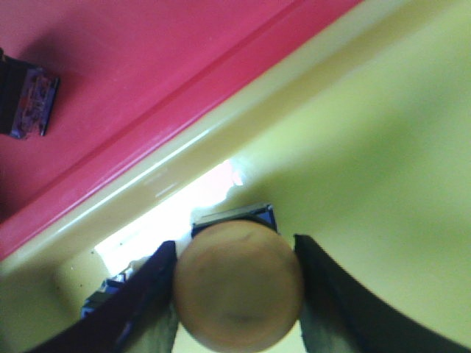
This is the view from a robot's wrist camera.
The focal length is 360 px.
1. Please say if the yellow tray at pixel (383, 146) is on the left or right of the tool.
Right!
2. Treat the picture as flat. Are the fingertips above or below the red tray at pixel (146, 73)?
The fingertips appear below the red tray at pixel (146, 73) in the picture.
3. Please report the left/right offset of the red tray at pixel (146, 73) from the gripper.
Best guess: 4.9 cm left.
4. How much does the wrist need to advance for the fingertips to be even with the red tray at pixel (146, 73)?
About 9.8 cm along the axis.
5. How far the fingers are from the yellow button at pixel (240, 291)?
2.3 cm, roughly.
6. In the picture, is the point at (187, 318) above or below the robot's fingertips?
The point at (187, 318) appears below the robot's fingertips in the picture.
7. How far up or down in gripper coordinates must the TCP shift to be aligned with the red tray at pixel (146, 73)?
It's 5.0 cm up.
